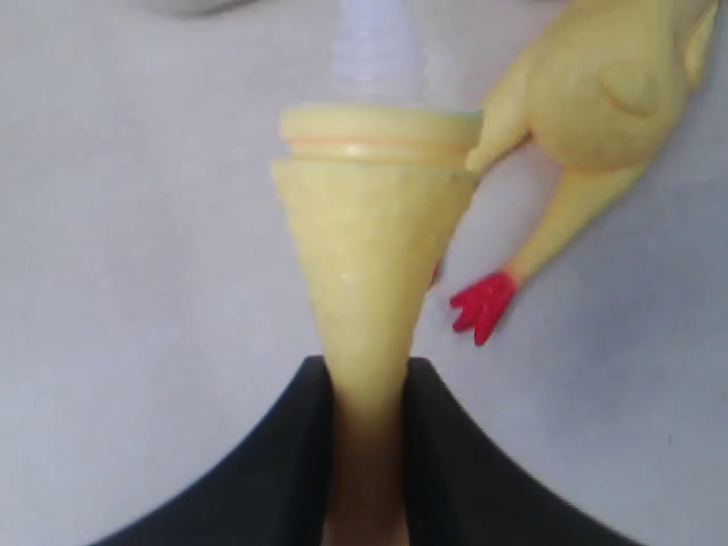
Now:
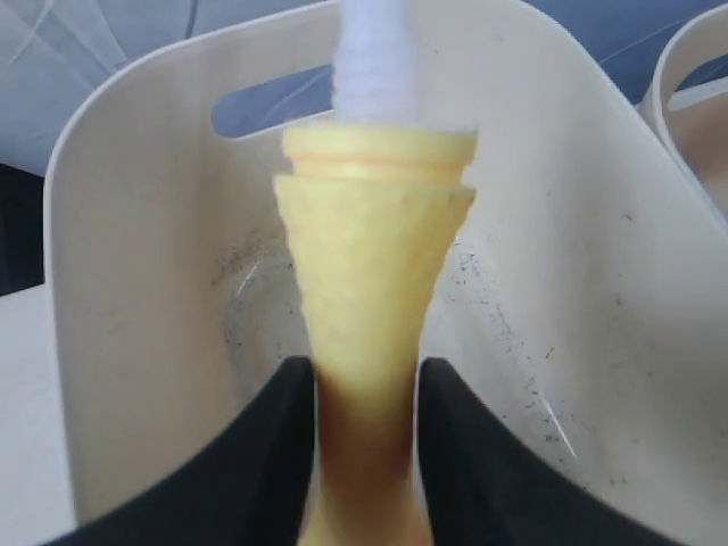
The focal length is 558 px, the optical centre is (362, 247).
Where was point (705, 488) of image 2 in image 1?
out of view
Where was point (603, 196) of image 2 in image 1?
out of view
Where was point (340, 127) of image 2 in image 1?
moved
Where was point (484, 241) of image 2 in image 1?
out of view
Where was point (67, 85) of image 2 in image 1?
out of view
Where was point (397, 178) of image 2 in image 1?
moved
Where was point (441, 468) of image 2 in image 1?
on the gripper
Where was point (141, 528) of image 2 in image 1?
on the gripper
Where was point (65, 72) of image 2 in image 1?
out of view
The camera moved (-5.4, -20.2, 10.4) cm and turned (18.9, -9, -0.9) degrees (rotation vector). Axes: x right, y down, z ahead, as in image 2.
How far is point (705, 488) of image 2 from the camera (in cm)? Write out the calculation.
Match in image 1: out of view, so can't triangulate
Depth ≈ 18.5 cm
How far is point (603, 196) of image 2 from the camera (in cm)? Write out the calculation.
Match in image 1: out of view, so can't triangulate
Depth ≈ 19.4 cm
